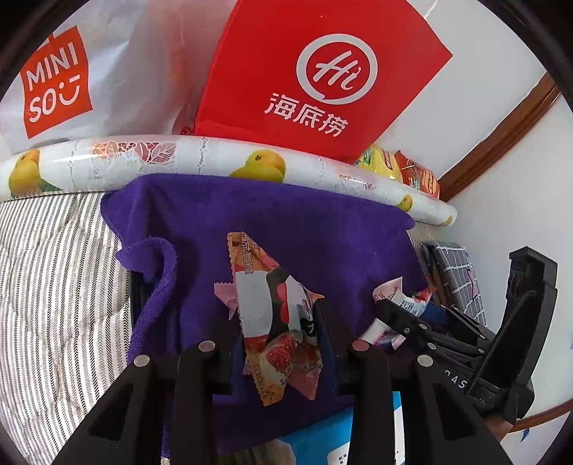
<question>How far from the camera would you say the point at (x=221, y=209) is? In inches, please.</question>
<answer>7.6 inches</answer>
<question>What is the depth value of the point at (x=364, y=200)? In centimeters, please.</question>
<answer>26.8 centimeters</answer>
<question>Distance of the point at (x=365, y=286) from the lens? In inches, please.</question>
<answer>9.4 inches</answer>
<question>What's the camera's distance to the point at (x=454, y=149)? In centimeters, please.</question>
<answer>42.2 centimeters</answer>
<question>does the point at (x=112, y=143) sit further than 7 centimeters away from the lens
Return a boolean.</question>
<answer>True</answer>
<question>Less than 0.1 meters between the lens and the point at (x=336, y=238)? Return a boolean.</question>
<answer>False</answer>
